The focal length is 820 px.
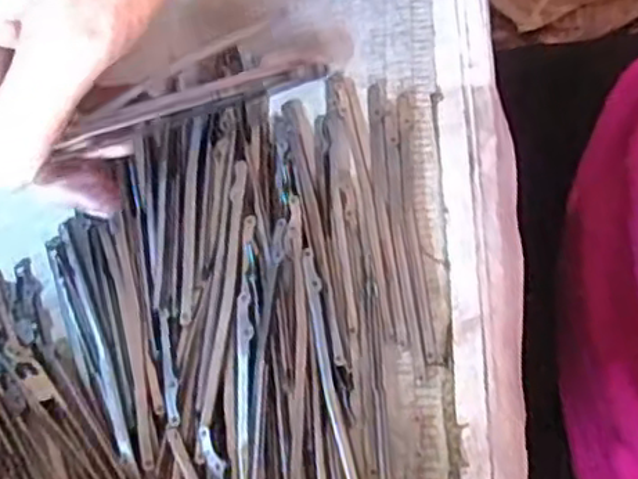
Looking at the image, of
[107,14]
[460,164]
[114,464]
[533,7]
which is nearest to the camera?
[107,14]

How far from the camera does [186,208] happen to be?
291 millimetres

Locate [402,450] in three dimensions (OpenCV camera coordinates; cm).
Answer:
(2.6, 6.6, 26.5)

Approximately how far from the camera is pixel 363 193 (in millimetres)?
291

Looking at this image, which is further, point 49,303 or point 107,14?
point 49,303

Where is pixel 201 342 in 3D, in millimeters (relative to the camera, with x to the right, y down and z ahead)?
(-38, 33, 271)

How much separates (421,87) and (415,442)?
12.7 cm

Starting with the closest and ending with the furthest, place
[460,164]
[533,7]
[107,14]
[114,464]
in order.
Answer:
1. [107,14]
2. [114,464]
3. [460,164]
4. [533,7]

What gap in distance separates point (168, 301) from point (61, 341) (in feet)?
0.13

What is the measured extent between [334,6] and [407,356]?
5.49 inches

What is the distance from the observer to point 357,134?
11.72 inches

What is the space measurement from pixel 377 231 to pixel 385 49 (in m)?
0.07

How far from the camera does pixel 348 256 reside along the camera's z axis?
0.28 metres

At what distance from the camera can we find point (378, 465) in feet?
0.86

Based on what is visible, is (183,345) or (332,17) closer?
(183,345)

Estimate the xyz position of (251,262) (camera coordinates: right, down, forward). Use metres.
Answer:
(-0.022, 0.007, 0.275)

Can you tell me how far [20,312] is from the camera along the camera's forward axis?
0.29m

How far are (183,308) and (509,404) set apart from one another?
0.11m

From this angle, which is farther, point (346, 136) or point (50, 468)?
point (346, 136)

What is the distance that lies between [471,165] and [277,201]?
7.0cm

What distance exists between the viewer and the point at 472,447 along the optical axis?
0.845 feet

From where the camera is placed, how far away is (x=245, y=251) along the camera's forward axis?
0.908 ft

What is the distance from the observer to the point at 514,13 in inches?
23.18
